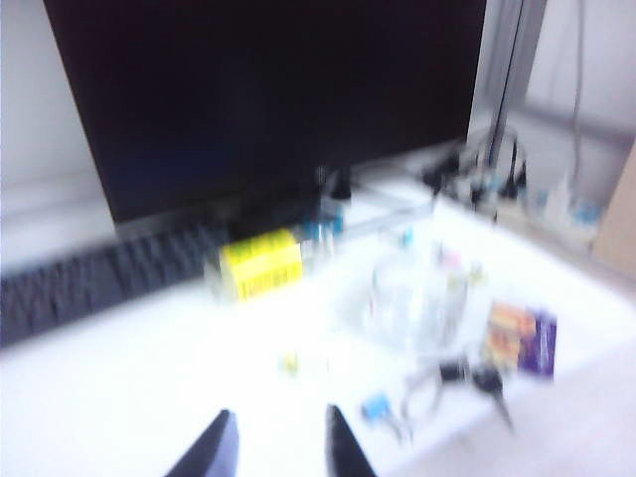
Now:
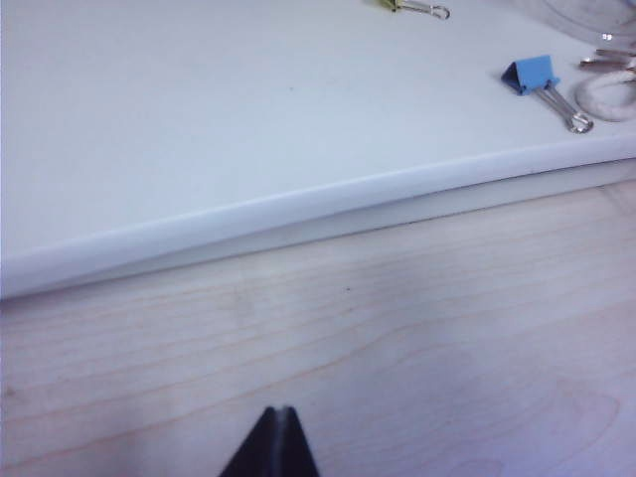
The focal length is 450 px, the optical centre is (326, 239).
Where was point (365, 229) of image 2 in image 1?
out of view
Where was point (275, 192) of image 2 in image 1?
out of view
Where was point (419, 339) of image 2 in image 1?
out of view
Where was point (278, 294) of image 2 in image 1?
out of view
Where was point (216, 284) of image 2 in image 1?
out of view
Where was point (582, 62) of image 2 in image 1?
[407, 377]
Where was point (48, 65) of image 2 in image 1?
out of view
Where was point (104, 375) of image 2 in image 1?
out of view
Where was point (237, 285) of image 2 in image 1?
out of view
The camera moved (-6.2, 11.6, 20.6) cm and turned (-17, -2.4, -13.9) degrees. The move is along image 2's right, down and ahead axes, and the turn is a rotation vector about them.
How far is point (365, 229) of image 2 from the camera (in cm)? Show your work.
Same point in image 1: out of view, so can't triangulate
Depth by eye: about 22.3 cm
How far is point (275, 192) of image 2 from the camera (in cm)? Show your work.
Same point in image 1: out of view, so can't triangulate
Depth by eye: about 16.1 cm
